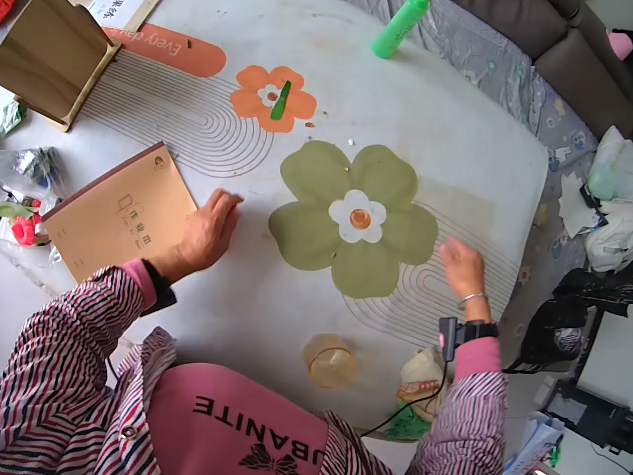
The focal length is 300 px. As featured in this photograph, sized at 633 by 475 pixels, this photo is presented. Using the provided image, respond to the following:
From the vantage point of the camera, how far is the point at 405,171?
20.94 inches

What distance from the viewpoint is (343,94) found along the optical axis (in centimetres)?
50.3

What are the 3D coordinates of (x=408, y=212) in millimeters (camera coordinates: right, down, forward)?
(170, -44, 541)

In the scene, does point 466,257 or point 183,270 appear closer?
point 183,270

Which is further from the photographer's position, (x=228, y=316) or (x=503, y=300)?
(x=503, y=300)

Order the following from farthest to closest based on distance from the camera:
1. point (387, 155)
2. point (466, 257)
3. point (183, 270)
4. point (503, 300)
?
1. point (503, 300)
2. point (387, 155)
3. point (466, 257)
4. point (183, 270)

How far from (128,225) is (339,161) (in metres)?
0.38

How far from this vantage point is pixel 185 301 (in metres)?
0.46

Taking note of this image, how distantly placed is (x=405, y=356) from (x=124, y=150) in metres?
0.65

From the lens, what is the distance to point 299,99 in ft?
1.60

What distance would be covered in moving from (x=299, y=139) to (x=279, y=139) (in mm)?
33

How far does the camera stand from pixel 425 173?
21.12 inches

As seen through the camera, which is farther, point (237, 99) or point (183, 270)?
point (237, 99)

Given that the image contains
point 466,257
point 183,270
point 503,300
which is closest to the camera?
point 183,270

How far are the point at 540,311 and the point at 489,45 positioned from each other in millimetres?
1132

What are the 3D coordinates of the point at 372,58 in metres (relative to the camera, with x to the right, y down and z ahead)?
(0.114, -0.341, 0.507)

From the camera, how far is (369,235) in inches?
20.67

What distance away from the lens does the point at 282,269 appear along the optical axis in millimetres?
496

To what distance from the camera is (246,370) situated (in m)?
0.48

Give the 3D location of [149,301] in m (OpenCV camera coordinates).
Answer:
(-0.215, 0.086, 0.347)

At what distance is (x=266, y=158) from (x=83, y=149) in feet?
1.13

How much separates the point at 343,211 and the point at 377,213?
0.06 metres

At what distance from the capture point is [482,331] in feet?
1.21
